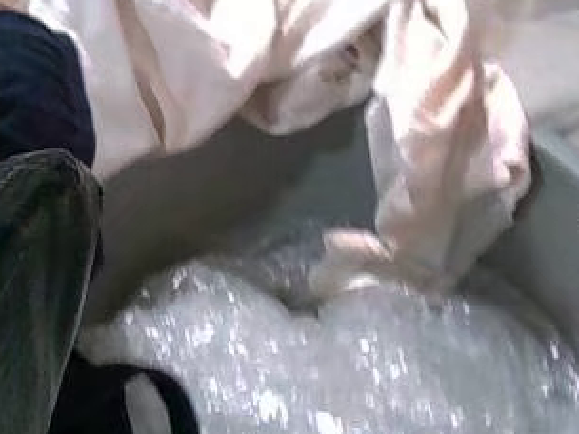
[request] Of the two, the spot at (313, 217) and the spot at (477, 318), which one is farther back? Reply in plain English.
[reply] The spot at (313, 217) is farther.
[request] Given 0.3 m, is the spot at (473, 256) nearer the camera than that?
[reply] no
[request] The spot at (490, 406) and the spot at (499, 141): which is further from the camera? Reply in plain English.
[reply] I think the spot at (499, 141).
[request] If I'm looking through this camera, how far away is the spot at (288, 379)? (in m) Reply in plain English.
[reply] Close to 0.282 m.
